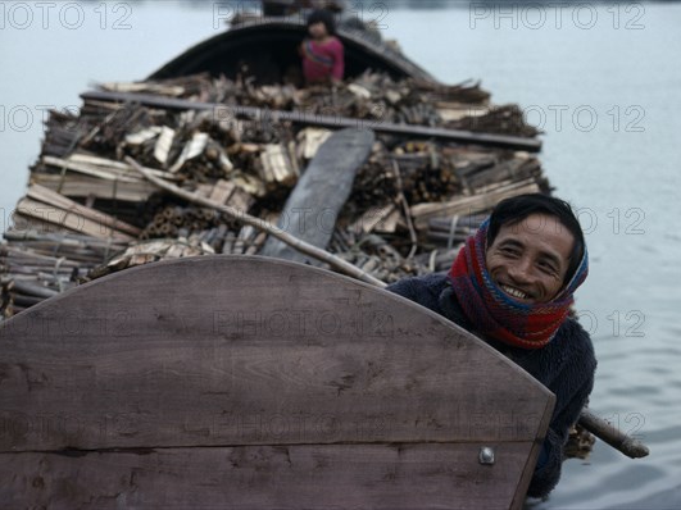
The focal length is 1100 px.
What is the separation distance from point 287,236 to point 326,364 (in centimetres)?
242

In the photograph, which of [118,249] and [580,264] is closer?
[580,264]

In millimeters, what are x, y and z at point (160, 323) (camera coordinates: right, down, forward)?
(-395, 151, 2419)

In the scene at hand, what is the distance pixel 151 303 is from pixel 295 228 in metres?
3.20

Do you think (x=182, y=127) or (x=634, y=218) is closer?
(x=182, y=127)

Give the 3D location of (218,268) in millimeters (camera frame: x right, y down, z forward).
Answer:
(-266, 29, 2404)

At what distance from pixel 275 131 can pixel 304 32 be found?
4607 millimetres

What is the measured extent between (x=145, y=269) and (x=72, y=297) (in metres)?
0.17

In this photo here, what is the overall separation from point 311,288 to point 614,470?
4399 millimetres

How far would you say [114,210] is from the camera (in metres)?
6.26

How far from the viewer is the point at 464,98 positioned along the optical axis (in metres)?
9.19

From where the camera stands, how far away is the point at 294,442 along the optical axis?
2478mm

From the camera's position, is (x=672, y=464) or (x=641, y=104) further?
(x=641, y=104)

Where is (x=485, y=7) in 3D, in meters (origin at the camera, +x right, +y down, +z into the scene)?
(1.12, -1.92, 8.51)

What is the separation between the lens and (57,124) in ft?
23.3

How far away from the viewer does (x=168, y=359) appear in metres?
2.44

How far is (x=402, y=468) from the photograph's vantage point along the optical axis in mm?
2487

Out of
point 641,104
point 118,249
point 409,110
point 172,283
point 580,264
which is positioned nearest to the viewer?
point 172,283

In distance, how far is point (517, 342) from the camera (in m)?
3.00

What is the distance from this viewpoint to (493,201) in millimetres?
6443

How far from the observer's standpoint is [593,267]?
404 inches

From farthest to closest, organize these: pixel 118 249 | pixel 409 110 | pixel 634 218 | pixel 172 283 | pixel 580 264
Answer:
pixel 634 218 → pixel 409 110 → pixel 118 249 → pixel 580 264 → pixel 172 283

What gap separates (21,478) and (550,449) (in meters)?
1.38
